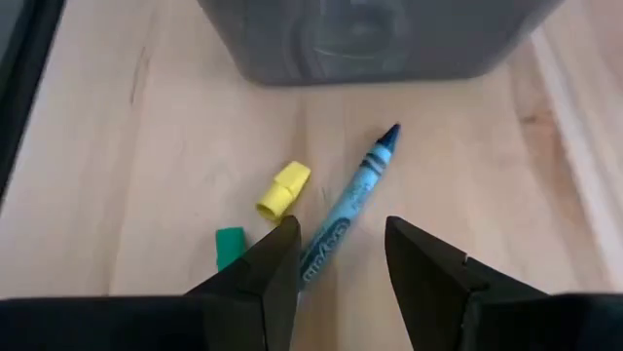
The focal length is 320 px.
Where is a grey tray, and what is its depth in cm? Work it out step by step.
Pixel: (379, 39)
Edges: (224, 43), (518, 43)
Span in the image = 518 - 224 = 294 px
Physical span ≈ 11.0 cm
Distance from the camera = focal length * physical span / span in the image = 320 * 11.0 / 294 = 12.0 cm
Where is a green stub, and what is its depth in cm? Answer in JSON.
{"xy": [231, 247], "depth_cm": 10.9}
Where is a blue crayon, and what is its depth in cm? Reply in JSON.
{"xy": [351, 204], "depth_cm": 11.4}
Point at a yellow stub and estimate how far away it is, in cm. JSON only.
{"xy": [283, 188], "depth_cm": 11.4}
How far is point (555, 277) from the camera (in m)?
0.109
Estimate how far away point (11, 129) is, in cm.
13.8
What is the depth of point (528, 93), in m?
0.133
